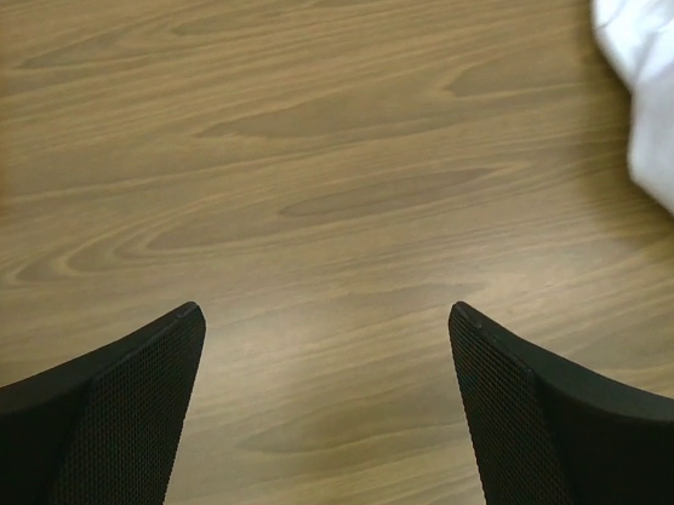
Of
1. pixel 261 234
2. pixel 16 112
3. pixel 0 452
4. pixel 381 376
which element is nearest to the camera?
pixel 0 452

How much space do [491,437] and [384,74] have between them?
1.016ft

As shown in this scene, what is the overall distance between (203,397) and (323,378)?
7.9 centimetres

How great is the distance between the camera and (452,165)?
1.125ft

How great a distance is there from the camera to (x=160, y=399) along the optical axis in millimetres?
116

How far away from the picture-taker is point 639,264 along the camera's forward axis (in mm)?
323

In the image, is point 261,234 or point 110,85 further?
point 110,85

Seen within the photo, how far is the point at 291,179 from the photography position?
0.343 metres

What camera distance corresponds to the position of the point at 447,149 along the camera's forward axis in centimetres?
34.6

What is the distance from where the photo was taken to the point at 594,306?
1.039 ft

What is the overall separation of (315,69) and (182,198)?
140 mm

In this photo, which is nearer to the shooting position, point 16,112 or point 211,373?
point 211,373

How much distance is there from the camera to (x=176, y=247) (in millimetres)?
333

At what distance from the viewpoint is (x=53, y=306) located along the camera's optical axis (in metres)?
0.326

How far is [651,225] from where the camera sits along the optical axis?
32.9cm

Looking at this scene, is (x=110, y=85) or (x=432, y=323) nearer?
(x=432, y=323)

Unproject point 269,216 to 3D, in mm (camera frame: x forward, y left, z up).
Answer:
(337, 48, 26)

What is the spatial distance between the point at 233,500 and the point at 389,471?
0.099 metres

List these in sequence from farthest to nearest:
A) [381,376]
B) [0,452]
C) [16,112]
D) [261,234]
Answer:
[16,112]
[261,234]
[381,376]
[0,452]

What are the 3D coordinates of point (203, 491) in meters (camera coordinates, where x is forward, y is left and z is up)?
(0.296, 0.084, -0.150)

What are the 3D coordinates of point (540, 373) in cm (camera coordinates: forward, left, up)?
(8.8, -3.8, -2.3)

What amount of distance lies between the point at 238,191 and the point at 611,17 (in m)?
0.302

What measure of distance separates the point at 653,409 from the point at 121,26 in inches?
16.93
